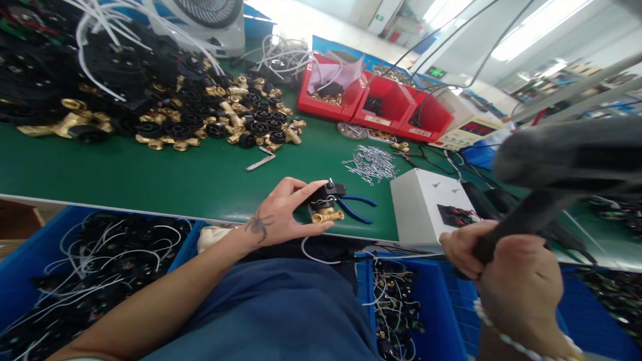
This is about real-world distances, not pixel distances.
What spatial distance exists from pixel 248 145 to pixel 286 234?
25.2cm

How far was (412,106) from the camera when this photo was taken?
508mm

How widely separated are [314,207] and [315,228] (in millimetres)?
41

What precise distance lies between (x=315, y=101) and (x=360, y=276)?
96.1 cm

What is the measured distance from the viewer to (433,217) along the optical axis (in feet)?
0.94

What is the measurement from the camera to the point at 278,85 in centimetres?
52.9

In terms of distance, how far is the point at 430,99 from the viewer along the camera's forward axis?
637 millimetres

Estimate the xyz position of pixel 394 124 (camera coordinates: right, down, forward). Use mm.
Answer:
(215, -220, 523)

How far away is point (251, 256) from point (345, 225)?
189 mm

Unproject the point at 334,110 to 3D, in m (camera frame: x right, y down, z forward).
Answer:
(0.034, -0.252, 0.461)

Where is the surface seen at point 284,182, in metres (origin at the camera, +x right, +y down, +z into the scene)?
(-0.051, 0.005, 0.218)

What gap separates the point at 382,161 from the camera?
461 millimetres

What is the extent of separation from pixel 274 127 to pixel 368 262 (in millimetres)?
833

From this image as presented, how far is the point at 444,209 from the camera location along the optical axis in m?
0.30

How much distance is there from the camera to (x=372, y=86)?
1.987 feet

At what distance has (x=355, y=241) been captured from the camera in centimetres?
37.0

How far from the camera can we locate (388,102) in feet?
1.93
